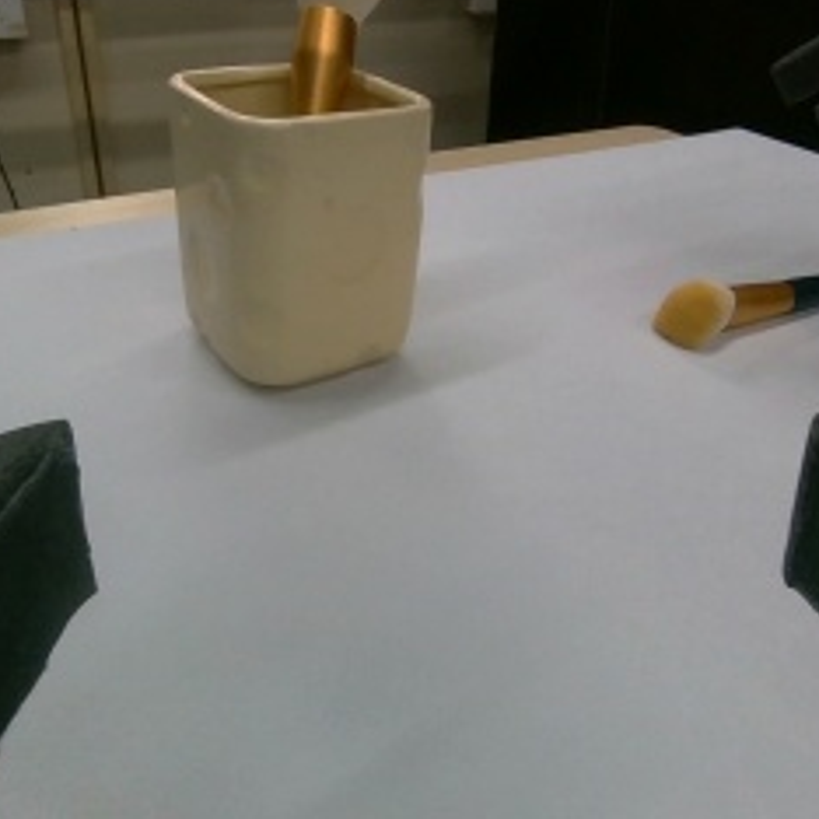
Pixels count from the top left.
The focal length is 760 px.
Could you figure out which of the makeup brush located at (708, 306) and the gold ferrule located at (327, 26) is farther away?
the makeup brush
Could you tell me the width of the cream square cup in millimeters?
approximately 96 millimeters
